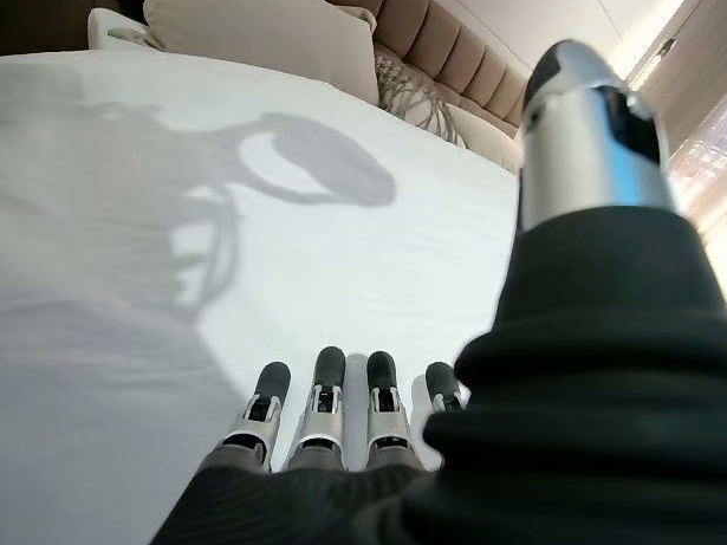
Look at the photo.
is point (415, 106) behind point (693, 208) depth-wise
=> No
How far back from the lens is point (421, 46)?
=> 1.29 m
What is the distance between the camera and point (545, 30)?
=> 1.72 m
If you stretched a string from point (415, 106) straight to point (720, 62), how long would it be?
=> 2.10 m
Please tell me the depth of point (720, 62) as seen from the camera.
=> 1.98 m
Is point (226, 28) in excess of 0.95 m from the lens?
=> No
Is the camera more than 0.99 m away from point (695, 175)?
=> Yes
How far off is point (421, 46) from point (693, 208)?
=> 2.03 m
